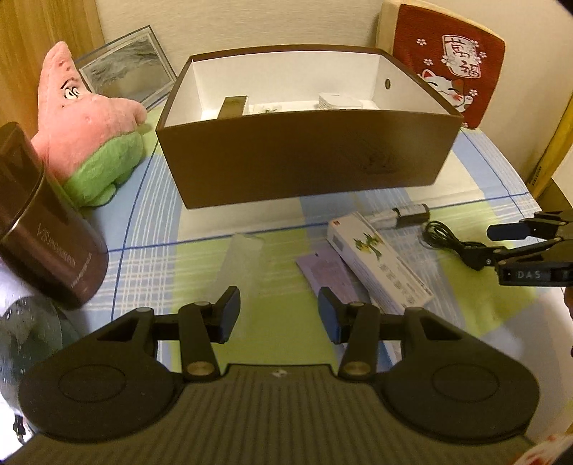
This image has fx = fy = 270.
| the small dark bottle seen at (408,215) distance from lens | 28.0 centimeters. |
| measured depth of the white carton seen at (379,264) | 23.1 centimeters. |
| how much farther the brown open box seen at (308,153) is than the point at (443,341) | 20.3 centimeters. |
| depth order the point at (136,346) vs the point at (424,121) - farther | The point at (424,121). |
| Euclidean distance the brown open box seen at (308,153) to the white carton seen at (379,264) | 13.1 centimeters. |
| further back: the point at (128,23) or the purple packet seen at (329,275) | The point at (128,23). |
